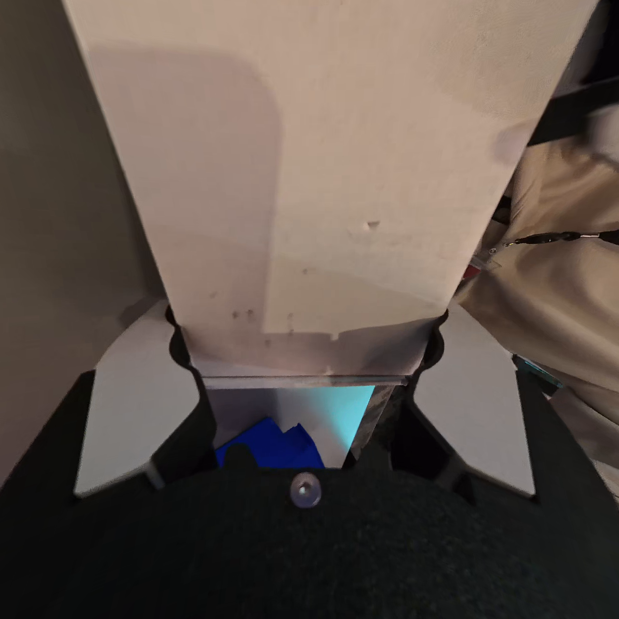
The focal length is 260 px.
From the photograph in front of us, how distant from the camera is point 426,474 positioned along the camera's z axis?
0.068 meters

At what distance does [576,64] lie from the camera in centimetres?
9.7

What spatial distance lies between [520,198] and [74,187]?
44.0 centimetres

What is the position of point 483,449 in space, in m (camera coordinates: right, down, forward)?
(0.040, 0.032, 0.059)

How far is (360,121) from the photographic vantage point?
0.062 metres

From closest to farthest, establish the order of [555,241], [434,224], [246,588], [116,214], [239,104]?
1. [246,588]
2. [239,104]
3. [434,224]
4. [116,214]
5. [555,241]

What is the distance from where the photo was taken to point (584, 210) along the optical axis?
0.328 meters

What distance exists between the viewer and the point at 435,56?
2.16 inches

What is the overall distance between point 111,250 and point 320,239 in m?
0.093

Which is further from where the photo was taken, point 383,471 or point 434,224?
point 434,224

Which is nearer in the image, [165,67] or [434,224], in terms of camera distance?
[165,67]

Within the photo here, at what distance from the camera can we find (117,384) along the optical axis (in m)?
0.074

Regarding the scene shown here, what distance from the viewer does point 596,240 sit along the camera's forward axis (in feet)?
1.025

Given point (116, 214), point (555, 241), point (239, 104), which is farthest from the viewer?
point (555, 241)

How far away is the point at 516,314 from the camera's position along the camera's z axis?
368 mm

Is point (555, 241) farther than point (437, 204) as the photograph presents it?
Yes

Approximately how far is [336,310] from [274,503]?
6.5cm

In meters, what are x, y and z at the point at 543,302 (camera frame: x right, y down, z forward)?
(0.304, -0.009, 0.338)

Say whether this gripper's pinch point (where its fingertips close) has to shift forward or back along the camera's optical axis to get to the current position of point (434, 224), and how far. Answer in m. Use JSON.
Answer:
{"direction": "back", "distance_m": 0.064}

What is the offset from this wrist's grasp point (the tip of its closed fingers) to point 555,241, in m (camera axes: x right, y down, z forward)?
(0.326, -0.080, 0.199)

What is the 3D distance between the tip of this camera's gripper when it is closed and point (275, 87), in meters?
0.094

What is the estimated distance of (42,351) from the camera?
0.114 meters

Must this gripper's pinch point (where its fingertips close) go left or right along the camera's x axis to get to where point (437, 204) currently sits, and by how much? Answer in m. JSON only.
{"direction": "right", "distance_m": 0.038}

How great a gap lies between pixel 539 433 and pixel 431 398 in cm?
2.4

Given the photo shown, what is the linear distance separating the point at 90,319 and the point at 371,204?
13.2 centimetres

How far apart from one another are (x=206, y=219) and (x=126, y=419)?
2.24 inches

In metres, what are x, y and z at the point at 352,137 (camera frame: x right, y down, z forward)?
(0.011, -0.042, 0.064)
